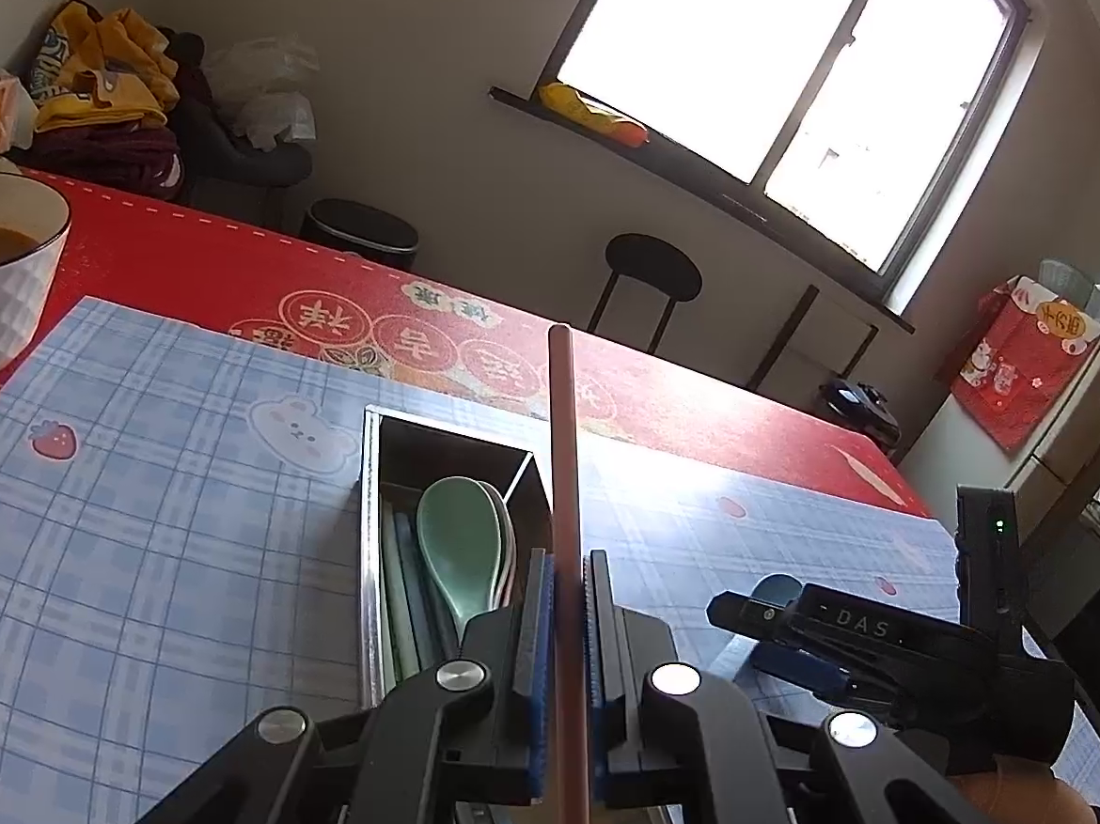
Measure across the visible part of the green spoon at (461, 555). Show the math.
Real span: about 3.5 cm
Edge pixels: (427, 569), (501, 540)
Apparent span = sqrt((501 - 427)^2 + (569 - 540)^2) = 79 px
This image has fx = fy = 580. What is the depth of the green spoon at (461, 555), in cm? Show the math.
Depth = focal length * real span / apparent span = 580 * 3.5 / 79 = 25.7 cm
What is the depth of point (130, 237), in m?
0.351
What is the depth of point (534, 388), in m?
0.461
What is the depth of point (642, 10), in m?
1.140
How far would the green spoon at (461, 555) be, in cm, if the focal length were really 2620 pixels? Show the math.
Depth = focal length * real span / apparent span = 2620 * 3.5 / 79 = 116.1 cm
